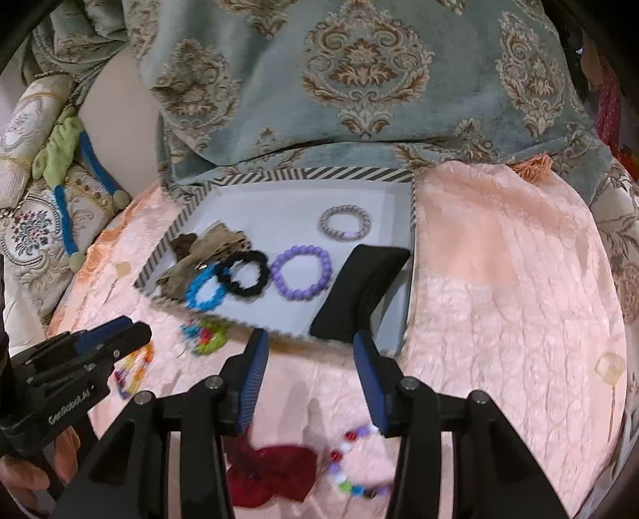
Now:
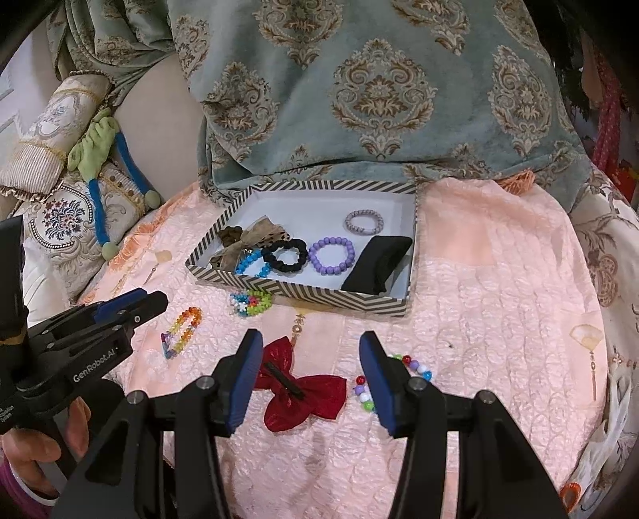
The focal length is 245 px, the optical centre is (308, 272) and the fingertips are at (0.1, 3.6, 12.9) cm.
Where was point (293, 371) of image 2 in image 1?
[251, 439]
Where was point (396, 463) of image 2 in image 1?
out of view
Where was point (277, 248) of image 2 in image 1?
[234, 262]
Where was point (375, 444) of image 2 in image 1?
out of view
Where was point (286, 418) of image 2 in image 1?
[244, 498]
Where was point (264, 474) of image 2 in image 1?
out of view
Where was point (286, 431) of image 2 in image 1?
[246, 509]
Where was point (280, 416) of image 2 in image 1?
[237, 494]
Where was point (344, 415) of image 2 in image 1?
[314, 497]
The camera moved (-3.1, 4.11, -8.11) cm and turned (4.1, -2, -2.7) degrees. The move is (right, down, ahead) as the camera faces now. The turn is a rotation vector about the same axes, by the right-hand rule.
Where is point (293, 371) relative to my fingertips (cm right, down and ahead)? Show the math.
Match in image 1: (251, 439)
Lens distortion: too large to triangulate
Estimated depth ~ 23.7 cm
Right of the camera ~ -1.6 cm
Down from the camera ~ 10.2 cm
From the fingertips = (right, down, depth) - fingertips = (-1.6, 10.2, 23.7) - (0.1, 3.6, 12.9) = (-1.7, 6.6, 10.8) cm
Between the fingers? no
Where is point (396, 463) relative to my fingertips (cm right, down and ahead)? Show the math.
Match in image 1: out of view, so can't triangulate
Estimated depth ~ 14.6 cm
Right of the camera ~ 7.2 cm
Down from the camera ~ 15.7 cm
From the fingertips = (right, down, depth) - fingertips = (7.2, 15.7, 14.6) - (0.1, 3.6, 12.9) = (7.1, 12.1, 1.7) cm
Between the fingers? no
